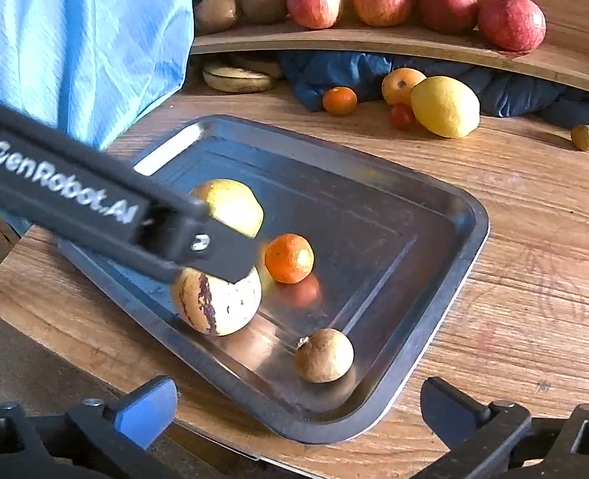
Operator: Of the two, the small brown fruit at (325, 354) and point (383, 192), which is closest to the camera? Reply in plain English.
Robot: Checking the small brown fruit at (325, 354) against point (383, 192), the one with less depth is the small brown fruit at (325, 354).
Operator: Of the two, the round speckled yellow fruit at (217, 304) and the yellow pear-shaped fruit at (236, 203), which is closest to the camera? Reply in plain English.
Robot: Checking the round speckled yellow fruit at (217, 304) against the yellow pear-shaped fruit at (236, 203), the one with less depth is the round speckled yellow fruit.
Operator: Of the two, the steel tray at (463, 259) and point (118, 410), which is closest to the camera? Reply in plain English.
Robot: Checking the steel tray at (463, 259) against point (118, 410), the one with less depth is point (118, 410).
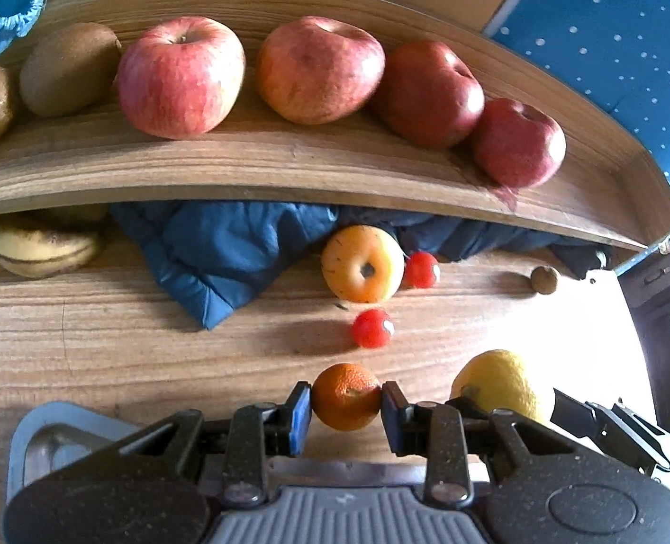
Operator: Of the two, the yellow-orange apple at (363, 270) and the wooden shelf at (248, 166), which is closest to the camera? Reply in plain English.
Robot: Checking the yellow-orange apple at (363, 270) against the wooden shelf at (248, 166), the one with less depth is the wooden shelf.
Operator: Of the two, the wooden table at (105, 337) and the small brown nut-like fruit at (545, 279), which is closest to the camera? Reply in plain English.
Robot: Checking the wooden table at (105, 337) against the small brown nut-like fruit at (545, 279), the one with less depth is the wooden table.
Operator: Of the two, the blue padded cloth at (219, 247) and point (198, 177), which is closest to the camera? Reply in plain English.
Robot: Checking the blue padded cloth at (219, 247) against point (198, 177), the one with less depth is point (198, 177).
